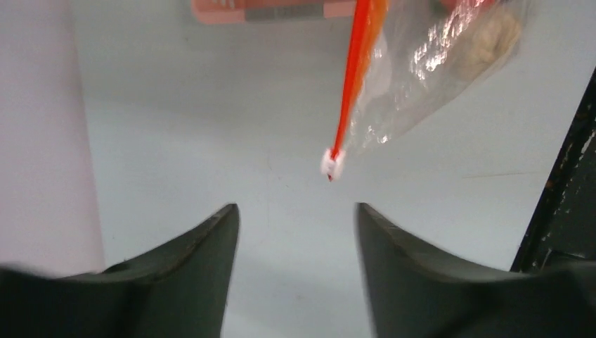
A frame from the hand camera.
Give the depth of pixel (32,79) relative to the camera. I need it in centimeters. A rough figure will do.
49

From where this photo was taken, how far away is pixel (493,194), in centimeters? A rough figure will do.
32

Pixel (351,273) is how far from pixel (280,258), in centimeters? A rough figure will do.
11

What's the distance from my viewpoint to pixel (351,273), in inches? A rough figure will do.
16

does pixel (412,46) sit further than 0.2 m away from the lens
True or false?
True

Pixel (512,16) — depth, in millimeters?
270

